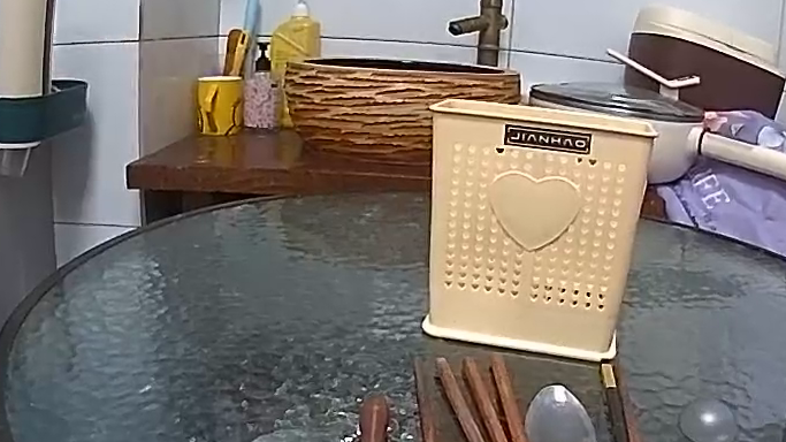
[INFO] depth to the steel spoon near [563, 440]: 347 millimetres
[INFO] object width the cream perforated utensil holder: 131 millimetres
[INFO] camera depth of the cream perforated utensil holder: 432 millimetres
